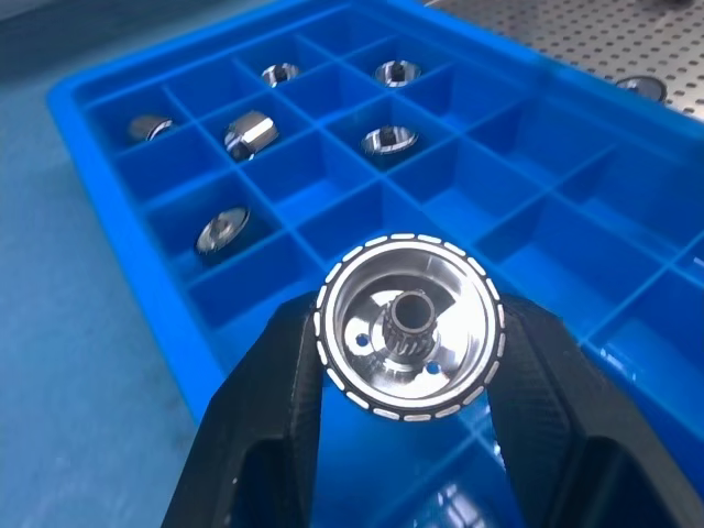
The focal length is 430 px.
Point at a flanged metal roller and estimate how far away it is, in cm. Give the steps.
Location: (409, 314)
Edges: (315, 327), (503, 327)
Size in pixels = 503 - 315 = 188 px
True size: about 3.6 cm
Distance from the camera = focal length * true size / size in pixels = 430 * 3.6 / 188 = 8.2 cm
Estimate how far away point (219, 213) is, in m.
0.23
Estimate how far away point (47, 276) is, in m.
0.25
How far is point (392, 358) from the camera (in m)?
0.09
